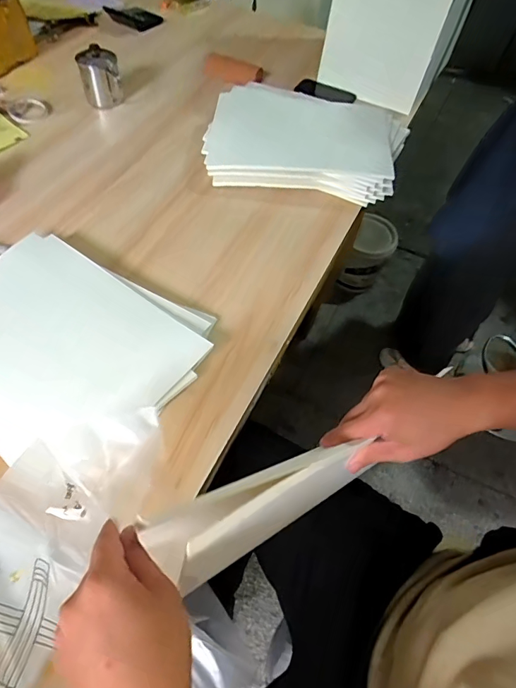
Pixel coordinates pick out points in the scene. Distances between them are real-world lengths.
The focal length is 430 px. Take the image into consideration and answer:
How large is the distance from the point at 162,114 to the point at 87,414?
0.850 meters

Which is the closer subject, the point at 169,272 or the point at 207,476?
the point at 207,476

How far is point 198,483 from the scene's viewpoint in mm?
552

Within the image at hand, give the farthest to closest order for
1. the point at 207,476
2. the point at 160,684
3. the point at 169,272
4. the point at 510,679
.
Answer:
the point at 169,272 > the point at 207,476 > the point at 510,679 > the point at 160,684

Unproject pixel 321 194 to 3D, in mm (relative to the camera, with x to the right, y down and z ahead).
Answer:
(130, -305, 914)

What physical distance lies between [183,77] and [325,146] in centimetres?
41.2

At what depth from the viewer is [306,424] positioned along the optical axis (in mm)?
1441

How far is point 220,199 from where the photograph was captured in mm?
904

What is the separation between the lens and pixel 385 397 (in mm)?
392

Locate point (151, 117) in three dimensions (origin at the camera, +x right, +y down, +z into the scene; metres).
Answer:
(-0.261, -0.548, 1.088)

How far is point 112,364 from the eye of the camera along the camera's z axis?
0.628m

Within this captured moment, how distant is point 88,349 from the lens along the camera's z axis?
2.092 ft

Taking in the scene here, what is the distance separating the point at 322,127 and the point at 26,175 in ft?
2.102

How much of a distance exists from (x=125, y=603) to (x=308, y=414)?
122.7cm

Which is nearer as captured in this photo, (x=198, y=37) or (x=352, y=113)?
(x=352, y=113)

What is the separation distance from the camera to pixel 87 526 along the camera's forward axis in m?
0.355

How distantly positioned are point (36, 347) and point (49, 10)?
50.20 inches

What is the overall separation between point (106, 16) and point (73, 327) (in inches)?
44.10

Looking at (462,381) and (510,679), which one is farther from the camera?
(462,381)

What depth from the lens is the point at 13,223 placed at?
0.844m

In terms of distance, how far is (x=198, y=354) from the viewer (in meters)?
0.635

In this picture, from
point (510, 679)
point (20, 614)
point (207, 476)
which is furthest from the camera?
point (207, 476)

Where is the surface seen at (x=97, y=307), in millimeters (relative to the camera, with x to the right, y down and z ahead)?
(-258, -56, 683)
